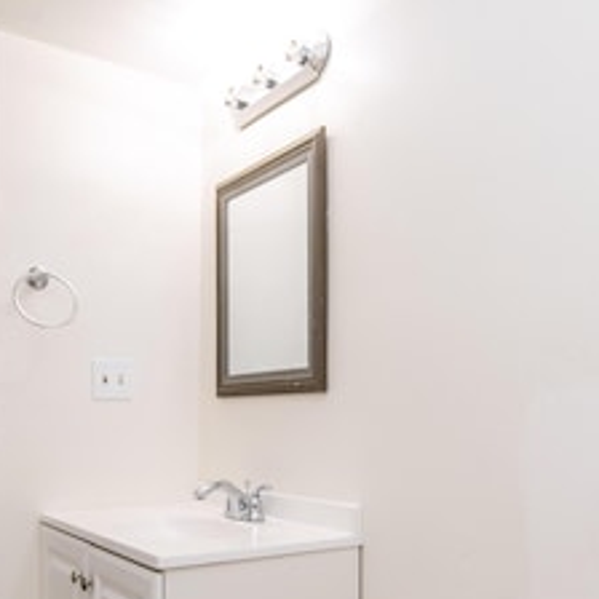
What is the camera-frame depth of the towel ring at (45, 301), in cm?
185.9
